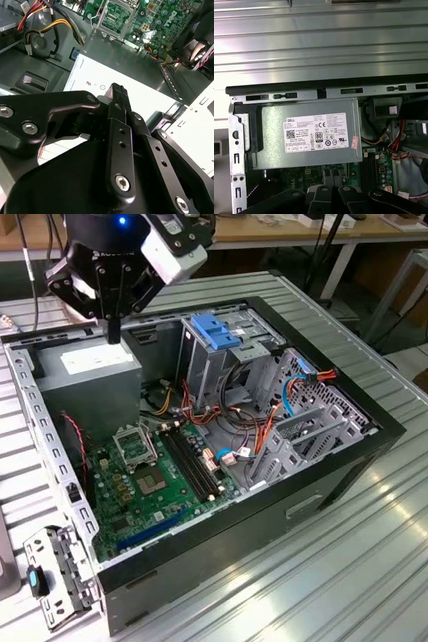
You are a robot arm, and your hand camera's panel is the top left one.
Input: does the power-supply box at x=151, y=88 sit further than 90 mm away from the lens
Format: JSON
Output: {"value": true}
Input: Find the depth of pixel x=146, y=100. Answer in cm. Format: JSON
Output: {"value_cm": 22.2}
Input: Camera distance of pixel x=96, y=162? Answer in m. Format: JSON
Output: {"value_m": 0.078}
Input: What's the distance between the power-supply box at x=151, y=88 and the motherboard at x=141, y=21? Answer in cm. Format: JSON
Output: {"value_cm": 14.7}
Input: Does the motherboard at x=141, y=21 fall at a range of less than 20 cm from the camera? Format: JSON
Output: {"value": false}
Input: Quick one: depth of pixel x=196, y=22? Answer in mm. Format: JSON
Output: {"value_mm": 242}
